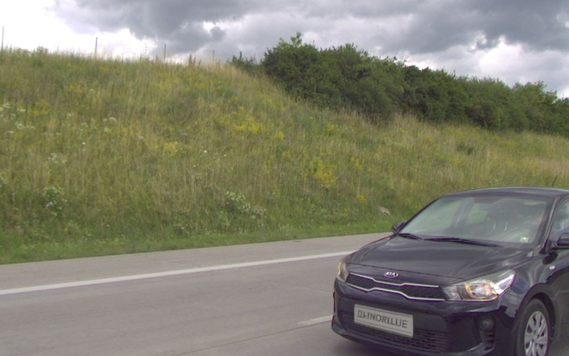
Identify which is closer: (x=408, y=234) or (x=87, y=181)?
(x=408, y=234)

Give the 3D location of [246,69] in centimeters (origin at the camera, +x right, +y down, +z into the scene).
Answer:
(-260, -701, 4017)

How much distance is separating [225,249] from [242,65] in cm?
2827

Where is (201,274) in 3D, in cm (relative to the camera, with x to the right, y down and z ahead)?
(-133, 149, 950)

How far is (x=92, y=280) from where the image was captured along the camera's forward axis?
8.91m

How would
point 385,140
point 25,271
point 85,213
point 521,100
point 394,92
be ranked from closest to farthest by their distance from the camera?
point 25,271 → point 85,213 → point 385,140 → point 394,92 → point 521,100

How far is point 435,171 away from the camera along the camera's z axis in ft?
112

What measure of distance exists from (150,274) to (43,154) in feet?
36.3

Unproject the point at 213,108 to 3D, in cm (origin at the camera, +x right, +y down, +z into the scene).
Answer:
(-350, -327, 2917)

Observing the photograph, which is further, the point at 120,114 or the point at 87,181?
the point at 120,114

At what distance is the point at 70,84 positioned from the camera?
24.7 m

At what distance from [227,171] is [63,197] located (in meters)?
7.68

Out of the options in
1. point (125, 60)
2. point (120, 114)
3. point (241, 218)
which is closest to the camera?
point (241, 218)

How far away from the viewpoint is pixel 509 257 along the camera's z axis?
4960 millimetres

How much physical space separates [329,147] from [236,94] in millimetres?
5934

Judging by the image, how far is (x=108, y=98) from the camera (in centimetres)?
2527

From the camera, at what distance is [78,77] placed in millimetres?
25418

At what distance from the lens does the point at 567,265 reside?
533 cm

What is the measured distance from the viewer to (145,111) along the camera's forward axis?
25644mm

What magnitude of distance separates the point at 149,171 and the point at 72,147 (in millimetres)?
2725

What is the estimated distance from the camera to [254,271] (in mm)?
9898

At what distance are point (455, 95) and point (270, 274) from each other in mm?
44219

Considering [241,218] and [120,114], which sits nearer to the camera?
[241,218]
